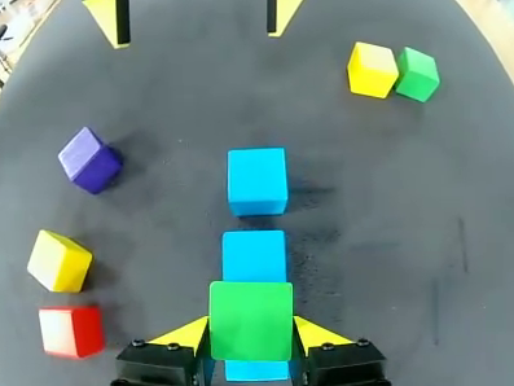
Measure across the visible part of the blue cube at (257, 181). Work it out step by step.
Actual span: about 3.0 cm
Edge pixels: (227, 183), (286, 181)
Span in the image = sqrt((286 - 227)^2 + (183 - 181)^2) = 59 px
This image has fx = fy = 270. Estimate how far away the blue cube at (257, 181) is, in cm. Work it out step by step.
Depth = focal length * actual span / span in the image = 270 * 3.0 / 59 = 13.7 cm
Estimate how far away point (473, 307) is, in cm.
14.5
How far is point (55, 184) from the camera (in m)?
0.174
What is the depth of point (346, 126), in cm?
17.9
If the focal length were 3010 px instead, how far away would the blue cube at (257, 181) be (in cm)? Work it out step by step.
Depth = focal length * actual span / span in the image = 3010 * 3.0 / 59 = 153.1 cm
